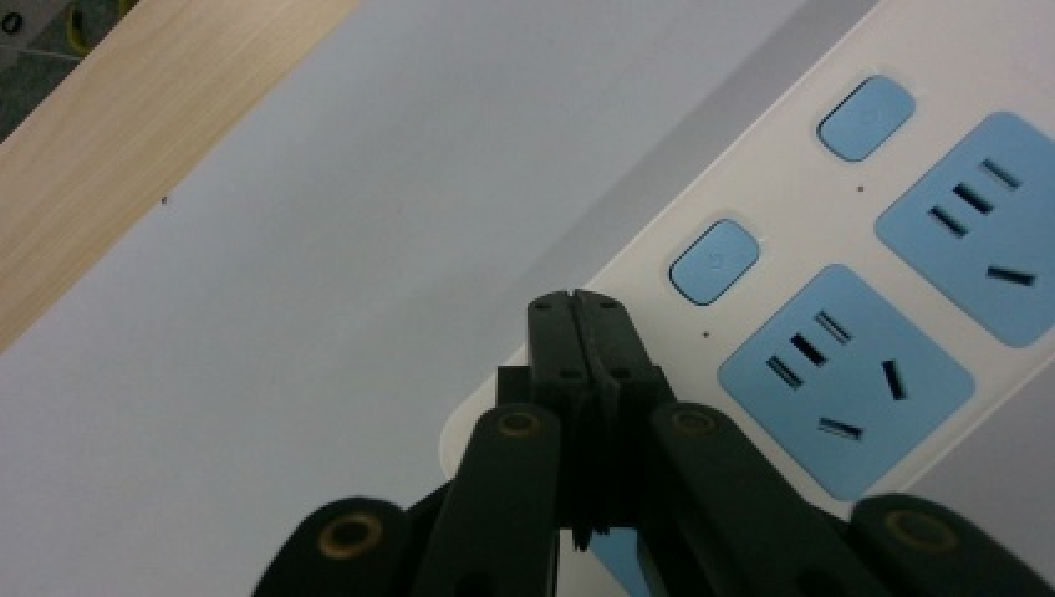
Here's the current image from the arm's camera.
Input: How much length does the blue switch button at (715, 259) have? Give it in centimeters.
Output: 1.8 centimeters
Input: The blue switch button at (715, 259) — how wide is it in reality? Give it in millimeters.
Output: 11 millimeters
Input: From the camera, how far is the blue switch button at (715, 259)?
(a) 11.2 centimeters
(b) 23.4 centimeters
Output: a
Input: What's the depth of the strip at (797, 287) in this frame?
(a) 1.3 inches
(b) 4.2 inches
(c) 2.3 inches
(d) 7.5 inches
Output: b
